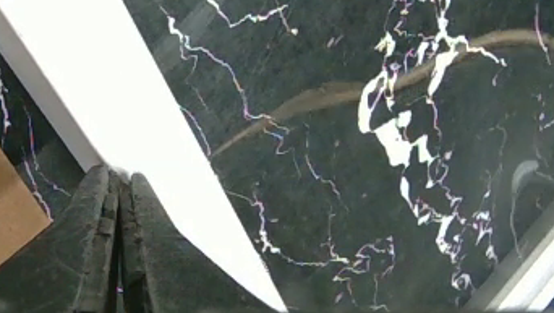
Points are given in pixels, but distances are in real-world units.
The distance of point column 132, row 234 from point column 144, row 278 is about 0.7 inches.
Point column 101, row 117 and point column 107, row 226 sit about 1.4 inches from each other.
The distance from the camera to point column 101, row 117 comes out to 5.4 inches.
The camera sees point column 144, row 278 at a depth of 3.4 inches.
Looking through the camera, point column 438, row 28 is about 10.2 inches away.
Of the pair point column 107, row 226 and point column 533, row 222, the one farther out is point column 533, row 222.
